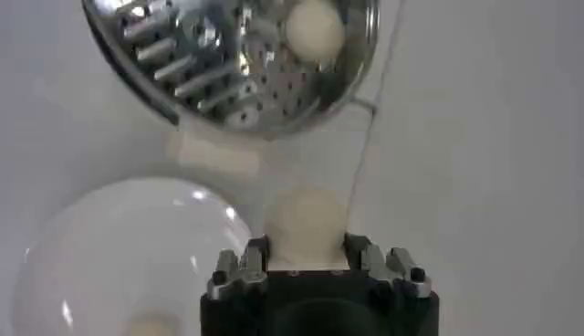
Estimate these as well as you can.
[request] please estimate depth for point (130, 317)
[reply] Looks like 416 mm.
[request] Guess how far the baozi at (310, 221) is from the lens.
[reply] I'd say 181 mm.
[request] Is point (425, 255) nearer than 390 mm to the camera or not? Write 1 for yes and 0 for no.
[reply] 0
[request] What distance is point (28, 256) from the camera at?
[reply] It's roughly 354 mm from the lens.
[request] Please report the distance between the lens and point (62, 188).
[reply] Roughly 383 mm from the viewpoint.
[request] Is point (321, 162) more distant from the camera than 270 mm? Write 1 for yes and 0 for no.
[reply] 1
[request] Tell me the distance between the camera and point (23, 287).
[reply] It's roughly 354 mm from the lens.
